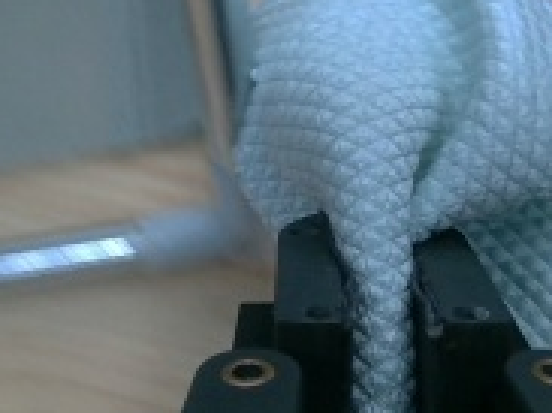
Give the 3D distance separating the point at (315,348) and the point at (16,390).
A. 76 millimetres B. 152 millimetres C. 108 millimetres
A
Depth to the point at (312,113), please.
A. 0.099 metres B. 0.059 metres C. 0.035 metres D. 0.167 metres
A
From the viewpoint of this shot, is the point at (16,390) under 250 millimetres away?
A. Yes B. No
A
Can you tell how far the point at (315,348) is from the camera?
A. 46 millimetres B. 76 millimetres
B
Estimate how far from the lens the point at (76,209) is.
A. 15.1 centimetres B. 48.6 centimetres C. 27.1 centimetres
A
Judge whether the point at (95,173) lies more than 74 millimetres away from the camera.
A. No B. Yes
B
